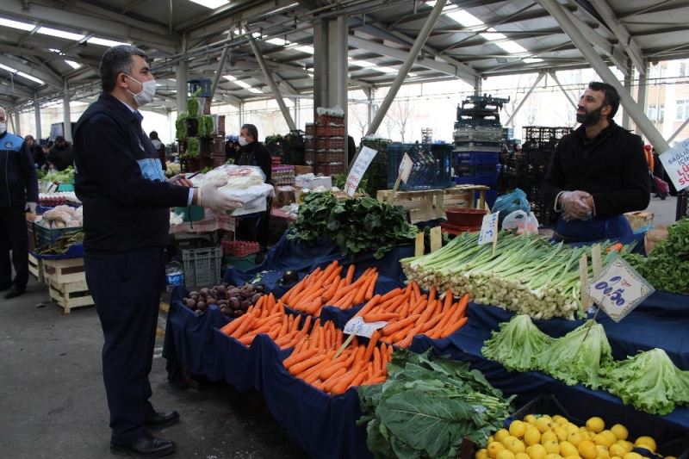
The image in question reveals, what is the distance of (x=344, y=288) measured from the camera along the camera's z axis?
3.53 meters

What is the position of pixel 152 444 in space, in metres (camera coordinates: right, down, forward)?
(-1.01, 1.13, 2.77)

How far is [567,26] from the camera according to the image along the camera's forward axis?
26.3 ft

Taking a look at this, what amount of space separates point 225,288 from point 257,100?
85.3ft

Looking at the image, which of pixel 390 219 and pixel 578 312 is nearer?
pixel 578 312

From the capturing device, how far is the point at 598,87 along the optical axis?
3129 mm

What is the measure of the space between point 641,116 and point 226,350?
7841 mm

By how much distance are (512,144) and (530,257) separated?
50.2ft

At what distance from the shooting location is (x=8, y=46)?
1689 centimetres

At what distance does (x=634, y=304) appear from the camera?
6.84 feet

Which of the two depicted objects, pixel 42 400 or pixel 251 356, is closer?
pixel 251 356

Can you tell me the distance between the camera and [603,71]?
8.08 meters

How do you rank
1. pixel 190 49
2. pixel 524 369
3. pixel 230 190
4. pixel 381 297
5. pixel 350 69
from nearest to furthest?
1. pixel 524 369
2. pixel 381 297
3. pixel 230 190
4. pixel 190 49
5. pixel 350 69

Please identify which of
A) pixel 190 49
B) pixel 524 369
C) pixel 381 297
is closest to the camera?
pixel 524 369

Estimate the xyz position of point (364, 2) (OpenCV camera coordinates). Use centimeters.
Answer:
(38, -422, 979)

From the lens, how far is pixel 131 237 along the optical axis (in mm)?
2576

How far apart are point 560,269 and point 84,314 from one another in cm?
471

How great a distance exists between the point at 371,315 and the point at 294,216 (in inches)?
185

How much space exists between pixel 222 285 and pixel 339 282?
0.94 metres

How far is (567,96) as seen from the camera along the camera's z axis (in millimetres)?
17766

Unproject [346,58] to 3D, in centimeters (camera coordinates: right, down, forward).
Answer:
(5, -363, 1122)

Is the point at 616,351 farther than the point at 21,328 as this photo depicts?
No

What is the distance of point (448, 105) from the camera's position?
27219 mm
